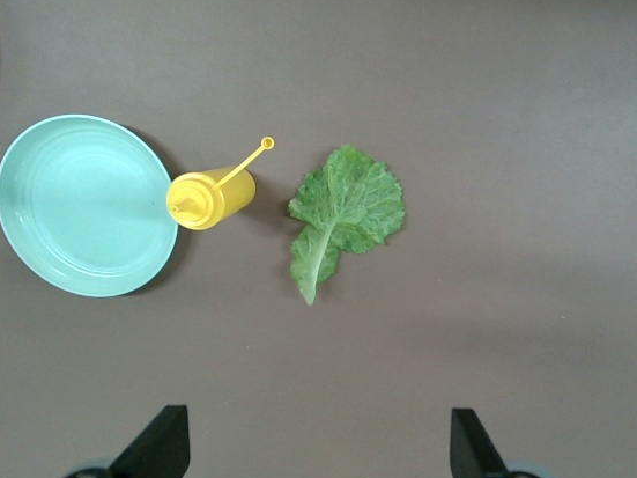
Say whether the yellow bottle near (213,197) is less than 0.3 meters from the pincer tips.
yes
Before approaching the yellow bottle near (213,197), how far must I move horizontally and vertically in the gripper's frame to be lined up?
left 0.099 meters, up 0.083 meters
